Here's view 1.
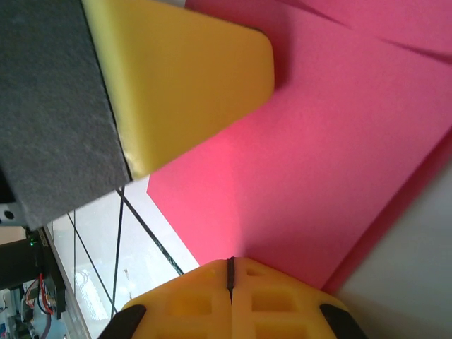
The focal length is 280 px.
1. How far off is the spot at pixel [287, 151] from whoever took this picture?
about 76 mm
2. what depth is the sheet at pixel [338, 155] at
about 66 mm
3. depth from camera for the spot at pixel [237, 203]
about 94 mm
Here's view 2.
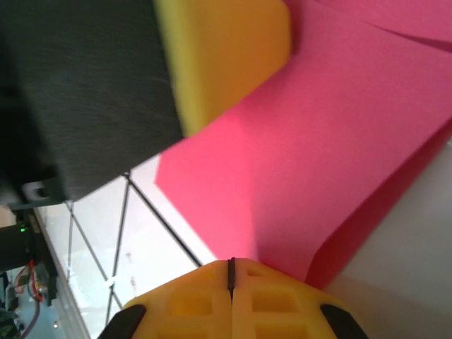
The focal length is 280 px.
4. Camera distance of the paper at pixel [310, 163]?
about 81 mm
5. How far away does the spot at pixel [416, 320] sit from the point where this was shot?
about 65 mm
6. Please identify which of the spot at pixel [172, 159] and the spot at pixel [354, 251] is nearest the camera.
the spot at pixel [354, 251]
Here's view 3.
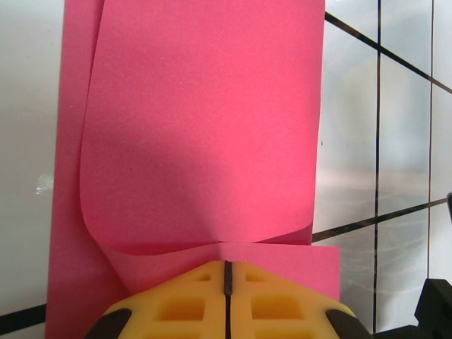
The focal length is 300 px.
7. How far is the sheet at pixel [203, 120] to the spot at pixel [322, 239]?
about 85 mm
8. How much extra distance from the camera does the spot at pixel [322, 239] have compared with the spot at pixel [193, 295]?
about 66 mm
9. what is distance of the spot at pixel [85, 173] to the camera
about 70 mm
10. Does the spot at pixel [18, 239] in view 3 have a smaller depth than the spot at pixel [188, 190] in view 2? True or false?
true
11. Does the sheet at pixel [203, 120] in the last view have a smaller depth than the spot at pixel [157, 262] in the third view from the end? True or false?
true
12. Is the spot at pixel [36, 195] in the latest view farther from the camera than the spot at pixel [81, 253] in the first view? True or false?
false
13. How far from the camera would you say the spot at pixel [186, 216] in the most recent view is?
about 86 mm
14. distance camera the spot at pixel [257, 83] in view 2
about 70 mm
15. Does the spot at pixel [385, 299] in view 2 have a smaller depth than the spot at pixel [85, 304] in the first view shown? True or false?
true
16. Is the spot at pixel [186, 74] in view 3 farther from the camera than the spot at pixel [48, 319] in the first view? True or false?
false
